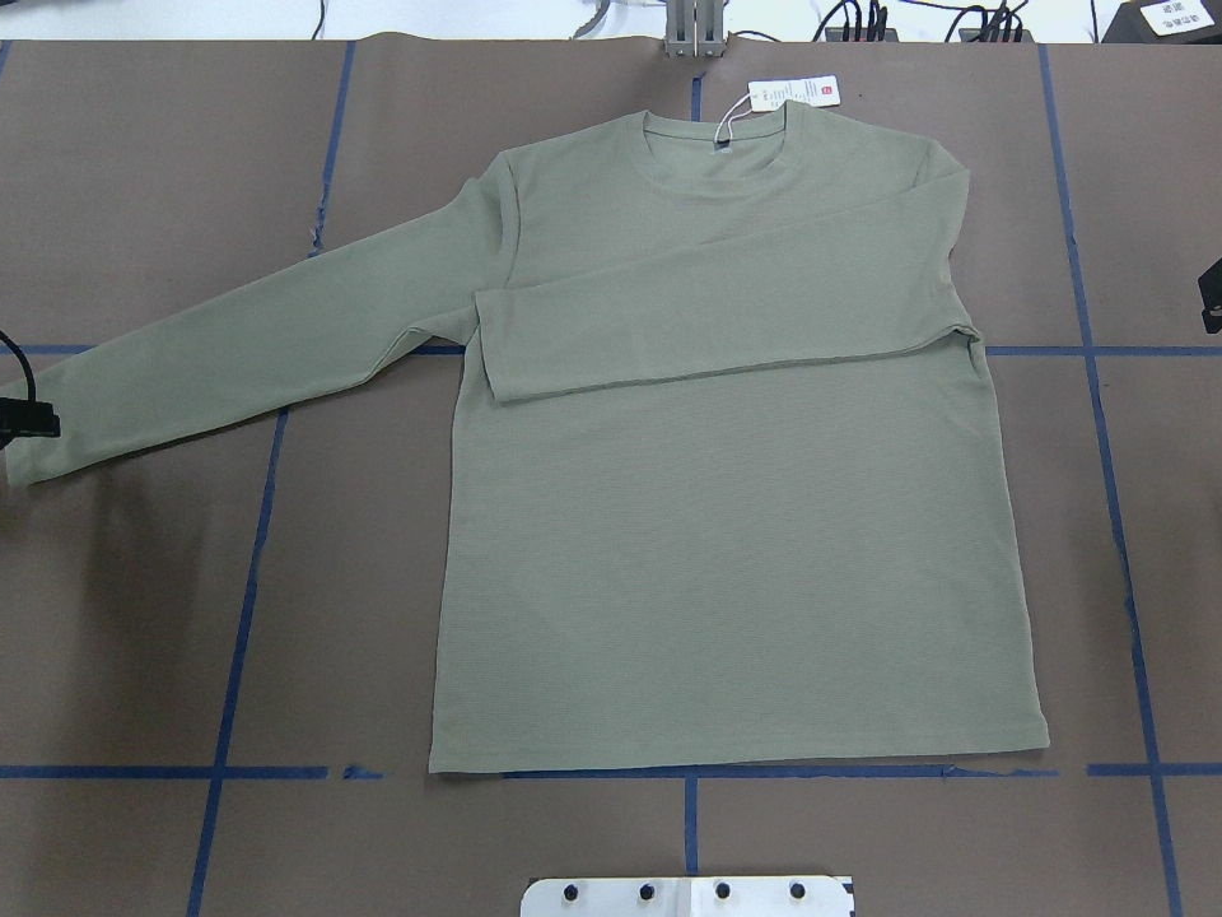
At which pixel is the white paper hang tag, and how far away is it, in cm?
(817, 89), 101.8 cm
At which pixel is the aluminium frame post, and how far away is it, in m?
(691, 28), 0.989 m
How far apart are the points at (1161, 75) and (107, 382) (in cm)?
118.1
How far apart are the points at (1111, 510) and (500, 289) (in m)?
0.636
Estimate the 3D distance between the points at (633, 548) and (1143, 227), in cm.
64.1
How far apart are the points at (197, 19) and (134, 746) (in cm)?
95.7
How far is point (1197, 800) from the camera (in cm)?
75.8
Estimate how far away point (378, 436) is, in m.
0.863
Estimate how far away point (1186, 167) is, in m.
0.984
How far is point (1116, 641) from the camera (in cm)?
79.6
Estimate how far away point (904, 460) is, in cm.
85.9
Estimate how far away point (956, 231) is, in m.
0.937
